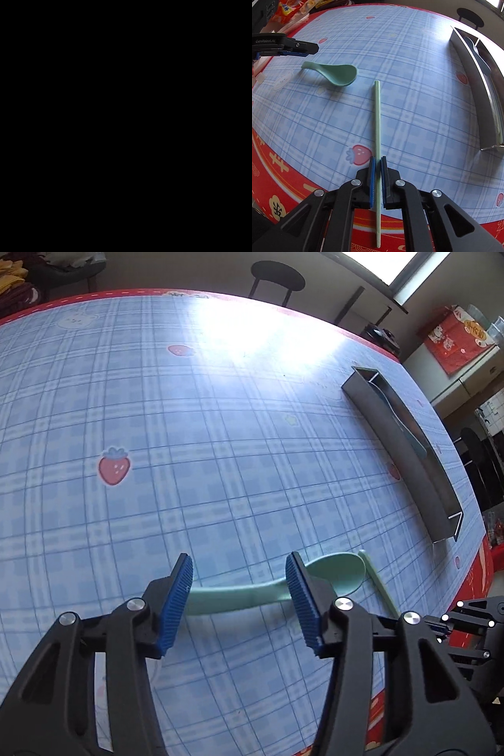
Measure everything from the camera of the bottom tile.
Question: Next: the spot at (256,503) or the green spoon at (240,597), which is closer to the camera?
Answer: the green spoon at (240,597)

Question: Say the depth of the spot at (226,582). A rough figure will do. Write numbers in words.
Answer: six inches

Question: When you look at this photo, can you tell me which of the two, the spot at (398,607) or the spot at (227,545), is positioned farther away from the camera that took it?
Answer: the spot at (398,607)

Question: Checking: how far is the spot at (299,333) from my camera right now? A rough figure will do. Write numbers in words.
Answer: fourteen inches

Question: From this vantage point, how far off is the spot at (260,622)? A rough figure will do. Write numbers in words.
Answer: six inches

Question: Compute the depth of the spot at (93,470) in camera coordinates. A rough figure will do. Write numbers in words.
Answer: six inches

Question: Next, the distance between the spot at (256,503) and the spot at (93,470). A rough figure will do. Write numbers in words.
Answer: five inches

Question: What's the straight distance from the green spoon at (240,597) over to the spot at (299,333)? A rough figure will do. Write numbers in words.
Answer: seventeen inches

